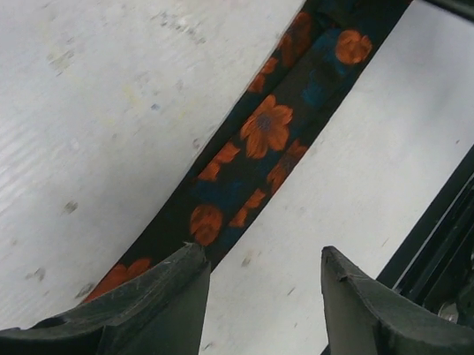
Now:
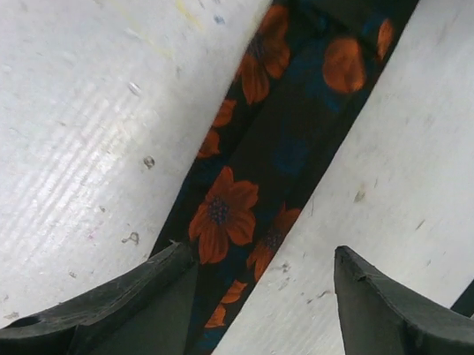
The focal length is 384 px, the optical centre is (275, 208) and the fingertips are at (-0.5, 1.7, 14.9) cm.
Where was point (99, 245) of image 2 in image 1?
[0, 277]
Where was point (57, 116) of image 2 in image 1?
out of view
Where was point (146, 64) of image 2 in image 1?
[88, 126]
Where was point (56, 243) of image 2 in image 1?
out of view
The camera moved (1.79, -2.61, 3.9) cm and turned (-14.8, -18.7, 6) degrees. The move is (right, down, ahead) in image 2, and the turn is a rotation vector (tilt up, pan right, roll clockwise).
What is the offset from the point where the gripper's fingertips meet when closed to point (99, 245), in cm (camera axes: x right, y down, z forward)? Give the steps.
Match in image 1: (0, 277)
Lens distortion: small
Without the rotation = (0, 277) rotated by (14.8, 18.7, -6) degrees = (164, 191)
Shift in x = 164 - 99 = 65 px
Pixels from centre = 164 - 275 = -111 px
Depth = (focal length * move right - pixels from centre * move ahead) / shift = (384 * 1.79 - (-111) * 3.9) / 65 = (687.36 - (-432.9)) / 65 = 1120.26 / 65 = 17.2 cm
Right of the camera = (x - centre x) * depth / focal length = (99 - 275) * 17.2 / 384 = -7.9 cm
Down from the camera = (y - centre y) * depth / focal length = (245 - 208) * 17.2 / 384 = 1.7 cm
From the fingertips = (right, down, depth) - fingertips = (-7.9, 1.7, 17.2) - (-0.5, 1.7, 14.9) = (-7.4, 0.0, 2.3) cm
Between the fingers? no
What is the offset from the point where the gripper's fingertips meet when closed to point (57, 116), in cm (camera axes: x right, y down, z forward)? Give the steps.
Match in image 1: out of view, so can't triangulate
Depth: about 16.3 cm
Right of the camera = (x - centre x) * depth / focal length = (57 - 275) * 16.3 / 384 = -9.3 cm
Down from the camera = (y - centre y) * depth / focal length = (116 - 208) * 16.3 / 384 = -3.9 cm
From the fingertips = (right, down, depth) - fingertips = (-9.3, -3.9, 16.3) - (-0.5, 1.7, 14.9) = (-8.8, -5.6, 1.4) cm
Between the fingers? no
